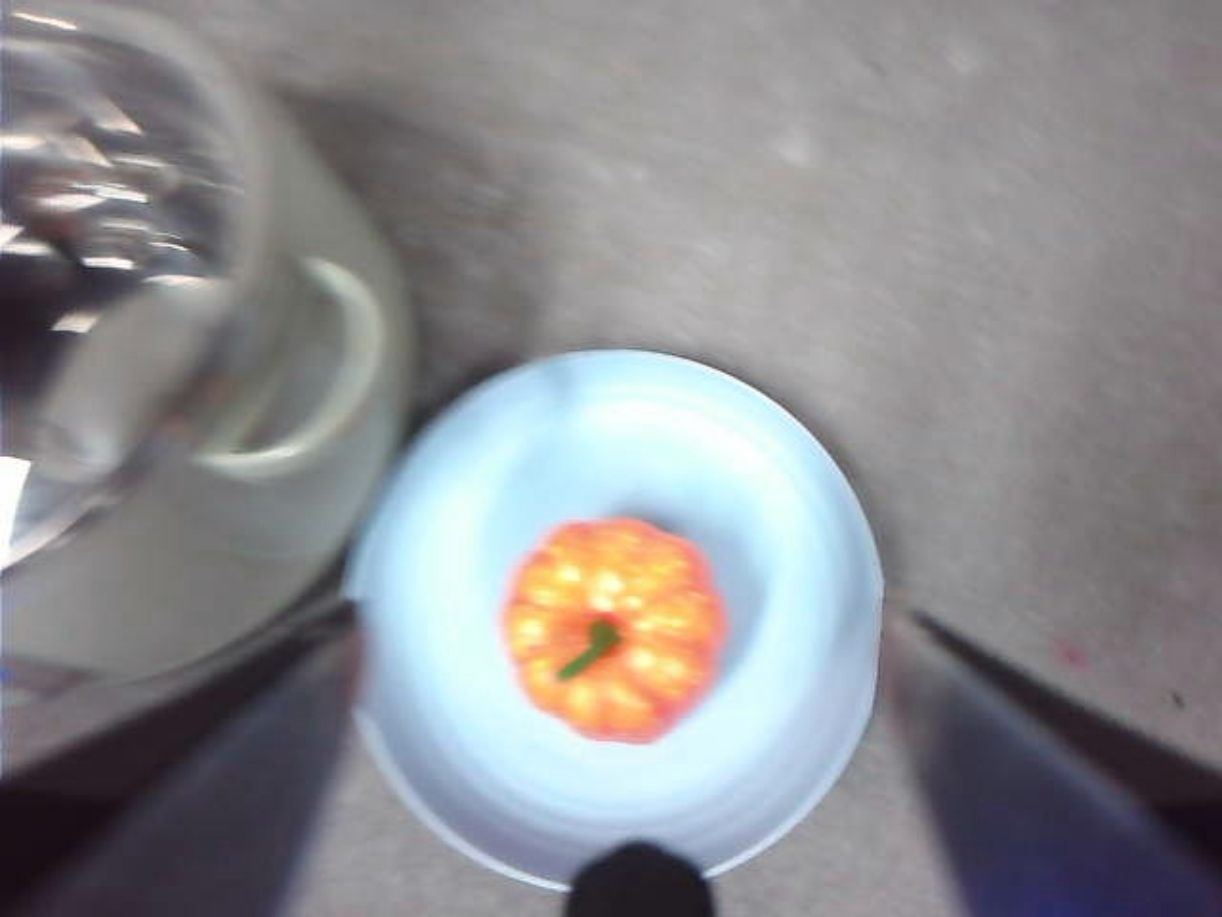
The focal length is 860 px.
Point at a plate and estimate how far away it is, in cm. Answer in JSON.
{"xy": [764, 497], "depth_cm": 34.4}
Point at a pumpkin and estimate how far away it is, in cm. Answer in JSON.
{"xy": [611, 627], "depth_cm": 28.1}
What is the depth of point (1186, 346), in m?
0.345
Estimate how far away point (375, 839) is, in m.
0.328
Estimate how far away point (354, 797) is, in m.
0.334
